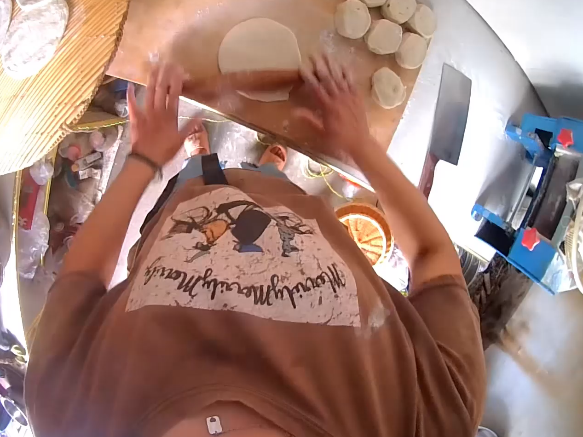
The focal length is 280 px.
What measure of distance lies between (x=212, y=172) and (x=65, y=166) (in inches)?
49.65

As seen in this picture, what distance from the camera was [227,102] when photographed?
0.443 meters

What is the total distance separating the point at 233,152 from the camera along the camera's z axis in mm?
1317

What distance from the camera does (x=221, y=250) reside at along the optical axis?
23.3 centimetres

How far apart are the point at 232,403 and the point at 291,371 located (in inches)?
1.82

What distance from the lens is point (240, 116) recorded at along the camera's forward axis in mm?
466

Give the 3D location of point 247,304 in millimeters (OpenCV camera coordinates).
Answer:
(-30, 62, 196)

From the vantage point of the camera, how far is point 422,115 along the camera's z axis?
0.525 metres

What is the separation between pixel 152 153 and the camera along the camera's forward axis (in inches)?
13.64

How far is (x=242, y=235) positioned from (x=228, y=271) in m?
0.052

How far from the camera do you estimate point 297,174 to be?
1.413m

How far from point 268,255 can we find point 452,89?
568 mm

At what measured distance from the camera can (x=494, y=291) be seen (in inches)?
87.02

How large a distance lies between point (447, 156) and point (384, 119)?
20.7cm

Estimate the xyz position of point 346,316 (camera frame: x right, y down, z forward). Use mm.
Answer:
(43, 73, 202)

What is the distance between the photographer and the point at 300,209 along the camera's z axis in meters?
0.376

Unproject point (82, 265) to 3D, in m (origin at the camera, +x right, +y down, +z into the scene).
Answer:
(-0.244, 0.057, 0.264)
